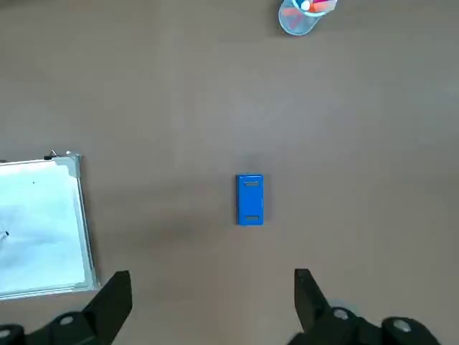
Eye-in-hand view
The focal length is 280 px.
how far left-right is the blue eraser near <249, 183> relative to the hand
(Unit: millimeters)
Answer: 46 millimeters right
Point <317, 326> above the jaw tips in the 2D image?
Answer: no
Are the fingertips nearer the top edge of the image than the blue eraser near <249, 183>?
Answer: no
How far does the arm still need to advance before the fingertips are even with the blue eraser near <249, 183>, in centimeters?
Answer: 43.0 centimeters
